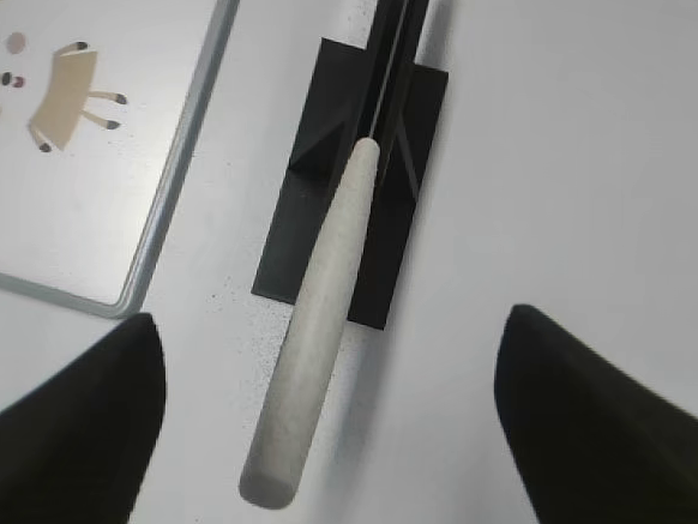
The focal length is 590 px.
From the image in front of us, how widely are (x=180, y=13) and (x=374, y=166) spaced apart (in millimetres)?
196

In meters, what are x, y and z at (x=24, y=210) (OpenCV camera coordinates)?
(-0.179, -0.029, 0.324)

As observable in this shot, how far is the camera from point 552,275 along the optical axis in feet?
1.137

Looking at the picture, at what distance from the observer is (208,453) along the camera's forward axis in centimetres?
33.0

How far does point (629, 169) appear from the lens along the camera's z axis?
352mm

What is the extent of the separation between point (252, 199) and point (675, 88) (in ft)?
0.860

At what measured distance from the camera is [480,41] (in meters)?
0.349

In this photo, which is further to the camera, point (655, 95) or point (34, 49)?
point (655, 95)

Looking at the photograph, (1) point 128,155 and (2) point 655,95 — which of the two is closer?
(1) point 128,155

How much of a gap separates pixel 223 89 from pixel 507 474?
273 mm

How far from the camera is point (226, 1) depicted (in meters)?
0.335

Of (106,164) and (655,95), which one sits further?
(655,95)

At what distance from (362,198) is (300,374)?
63mm

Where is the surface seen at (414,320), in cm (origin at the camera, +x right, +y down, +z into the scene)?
(3.8, 3.4, 34.1)

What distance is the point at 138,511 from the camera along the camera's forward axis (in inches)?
12.82

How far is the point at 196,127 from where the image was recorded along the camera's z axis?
33.5cm

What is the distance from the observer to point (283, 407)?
0.610 ft

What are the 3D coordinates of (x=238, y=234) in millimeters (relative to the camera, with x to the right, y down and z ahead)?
(-64, -16, 336)

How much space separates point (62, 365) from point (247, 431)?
0.353 feet

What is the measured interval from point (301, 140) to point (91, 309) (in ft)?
0.491

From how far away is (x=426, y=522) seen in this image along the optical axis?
33.6 cm
